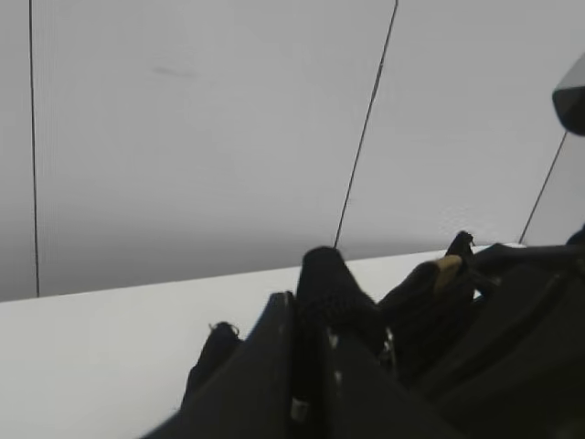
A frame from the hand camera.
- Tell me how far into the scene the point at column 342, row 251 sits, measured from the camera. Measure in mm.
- approximately 688 mm
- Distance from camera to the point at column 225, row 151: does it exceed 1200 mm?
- no
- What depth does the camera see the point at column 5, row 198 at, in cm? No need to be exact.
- approximately 47 cm
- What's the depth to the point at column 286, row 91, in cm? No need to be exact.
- approximately 54 cm
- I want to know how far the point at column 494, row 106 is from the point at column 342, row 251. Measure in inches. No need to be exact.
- approximately 12 in
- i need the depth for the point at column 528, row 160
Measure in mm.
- approximately 757 mm
